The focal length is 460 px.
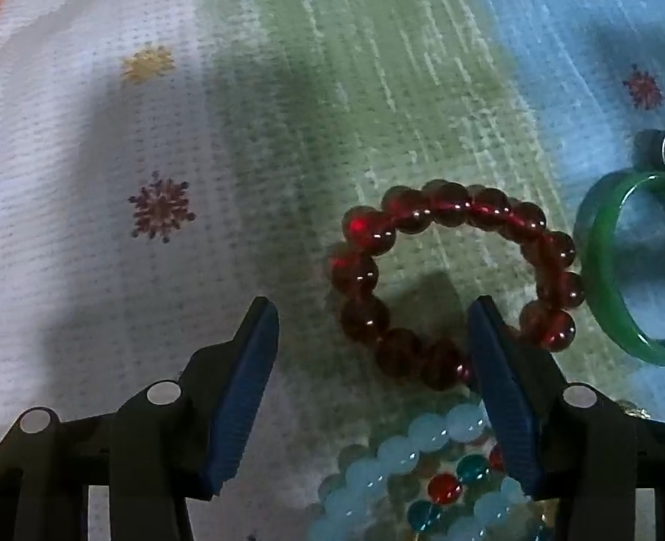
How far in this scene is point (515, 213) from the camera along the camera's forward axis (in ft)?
0.449

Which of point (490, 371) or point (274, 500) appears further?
point (274, 500)

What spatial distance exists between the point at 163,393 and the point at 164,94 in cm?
11.1

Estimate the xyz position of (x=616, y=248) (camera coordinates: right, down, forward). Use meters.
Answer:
(0.098, -0.004, 0.137)

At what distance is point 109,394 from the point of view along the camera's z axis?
12.6 cm

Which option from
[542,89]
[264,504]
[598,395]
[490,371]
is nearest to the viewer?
[598,395]

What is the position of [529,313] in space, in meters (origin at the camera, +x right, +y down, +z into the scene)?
(0.061, 0.015, 0.133)

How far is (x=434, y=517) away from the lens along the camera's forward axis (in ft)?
0.369

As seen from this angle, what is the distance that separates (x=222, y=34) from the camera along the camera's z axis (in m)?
0.154

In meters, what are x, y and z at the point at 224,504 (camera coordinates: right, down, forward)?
(-0.032, 0.070, 0.120)

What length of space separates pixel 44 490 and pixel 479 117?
16.0cm

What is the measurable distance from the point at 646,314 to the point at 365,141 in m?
0.115

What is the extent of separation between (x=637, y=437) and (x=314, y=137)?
0.125 metres

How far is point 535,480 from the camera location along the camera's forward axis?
0.223 feet

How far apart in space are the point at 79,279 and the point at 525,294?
142mm

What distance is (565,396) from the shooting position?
0.076m

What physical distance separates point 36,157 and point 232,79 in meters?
0.082

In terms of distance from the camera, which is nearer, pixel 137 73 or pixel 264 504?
pixel 264 504

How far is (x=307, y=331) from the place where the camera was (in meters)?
0.132

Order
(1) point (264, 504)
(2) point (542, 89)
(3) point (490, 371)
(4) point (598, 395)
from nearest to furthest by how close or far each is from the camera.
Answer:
(4) point (598, 395) → (3) point (490, 371) → (1) point (264, 504) → (2) point (542, 89)

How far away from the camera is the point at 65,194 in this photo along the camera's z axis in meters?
0.139

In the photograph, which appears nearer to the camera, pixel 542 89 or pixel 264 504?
pixel 264 504

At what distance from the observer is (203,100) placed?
0.484 feet
